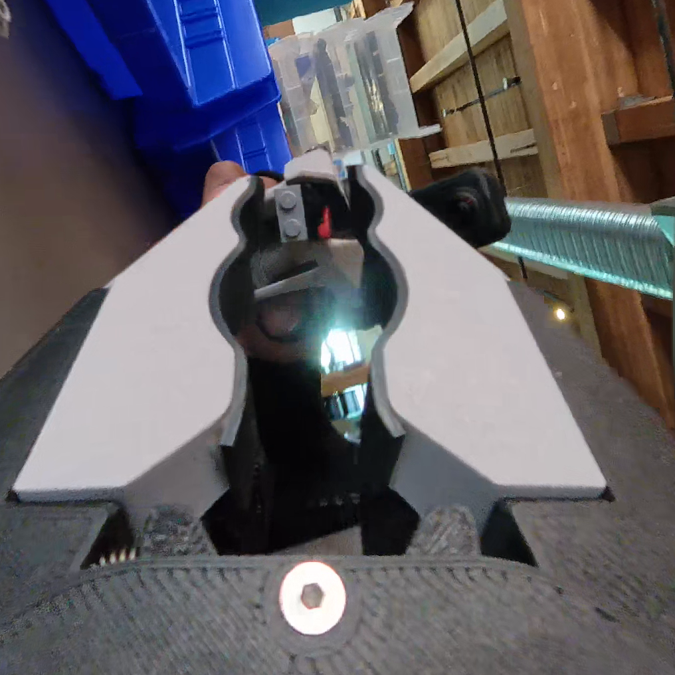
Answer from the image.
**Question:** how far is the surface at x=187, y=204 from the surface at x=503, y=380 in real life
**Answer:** 34.9 cm.

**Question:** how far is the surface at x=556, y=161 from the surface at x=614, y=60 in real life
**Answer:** 79.7 cm.

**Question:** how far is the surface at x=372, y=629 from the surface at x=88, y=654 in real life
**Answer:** 2.5 cm.

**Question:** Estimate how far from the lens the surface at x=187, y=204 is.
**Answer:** 38.3 cm.

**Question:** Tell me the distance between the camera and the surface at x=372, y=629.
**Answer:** 5.5 cm.

